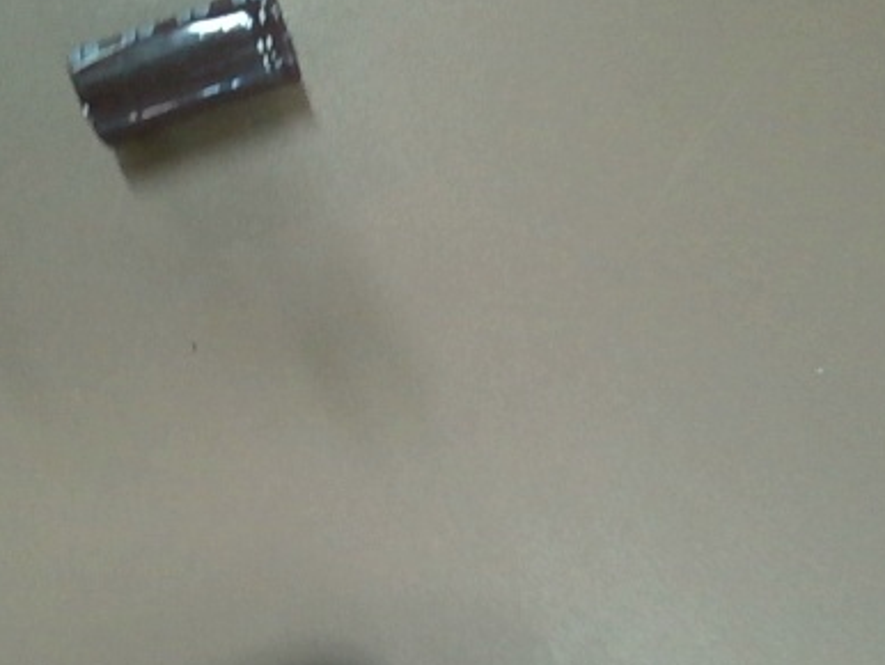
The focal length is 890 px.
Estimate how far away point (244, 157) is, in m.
0.273
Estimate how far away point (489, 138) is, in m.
0.273
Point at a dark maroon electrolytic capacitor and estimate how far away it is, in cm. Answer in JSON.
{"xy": [223, 51], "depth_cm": 24.4}
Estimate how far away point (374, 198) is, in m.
0.274
